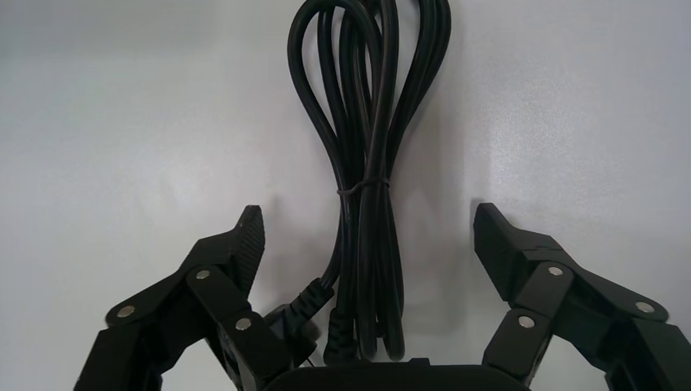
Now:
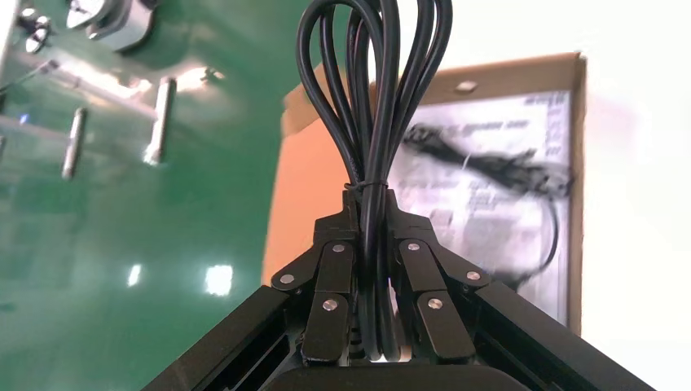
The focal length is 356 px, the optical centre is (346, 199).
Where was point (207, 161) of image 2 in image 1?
out of view
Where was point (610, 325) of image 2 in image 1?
out of view
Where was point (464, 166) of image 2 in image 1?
out of view
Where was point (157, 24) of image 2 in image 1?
out of view
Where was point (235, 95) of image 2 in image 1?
out of view
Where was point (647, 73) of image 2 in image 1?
out of view
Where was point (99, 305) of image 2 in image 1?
out of view
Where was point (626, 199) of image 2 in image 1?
out of view
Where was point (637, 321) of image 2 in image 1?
out of view
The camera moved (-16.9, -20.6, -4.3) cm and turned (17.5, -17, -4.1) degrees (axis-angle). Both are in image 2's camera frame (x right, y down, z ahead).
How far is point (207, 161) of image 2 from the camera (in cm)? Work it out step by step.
Same point in image 1: out of view, so can't triangulate
Depth by eye ≈ 170.3 cm
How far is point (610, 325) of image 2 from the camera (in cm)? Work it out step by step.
Same point in image 1: out of view, so can't triangulate
Depth by eye ≈ 26.8 cm
